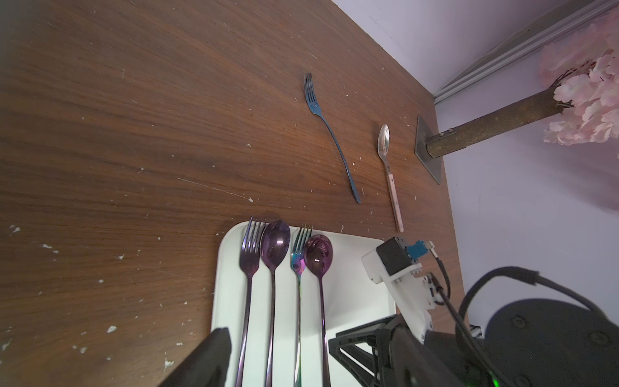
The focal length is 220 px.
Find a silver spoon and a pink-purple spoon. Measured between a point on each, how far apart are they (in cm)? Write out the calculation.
Silver spoon: at (389, 168), depth ≈ 52.0 cm
Pink-purple spoon: at (318, 252), depth ≈ 30.6 cm
Offset in the image plane ≈ 22.9 cm
Depth offset = 52.0 − 30.6 = 21.4 cm
Distance = √(offset in the image plane² + depth offset²) = √(22.9² + 21.4²) = 31.3 cm
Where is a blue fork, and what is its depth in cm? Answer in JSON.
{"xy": [312, 102], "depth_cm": 40.1}
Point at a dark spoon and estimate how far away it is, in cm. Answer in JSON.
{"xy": [274, 244], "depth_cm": 27.5}
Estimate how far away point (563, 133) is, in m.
0.43
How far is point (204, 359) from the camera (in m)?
0.07
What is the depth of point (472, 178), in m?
0.73
